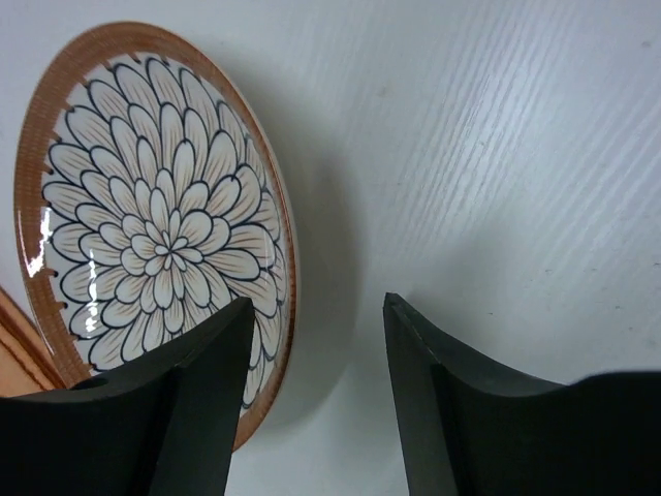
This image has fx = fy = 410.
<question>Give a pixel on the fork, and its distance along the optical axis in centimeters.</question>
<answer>I can't tell, because I don't see any fork.</answer>
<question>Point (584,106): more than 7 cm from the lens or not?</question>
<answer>yes</answer>
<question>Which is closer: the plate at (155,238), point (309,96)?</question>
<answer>Point (309,96), by the look of it.</answer>
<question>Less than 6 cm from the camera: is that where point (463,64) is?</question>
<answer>no</answer>
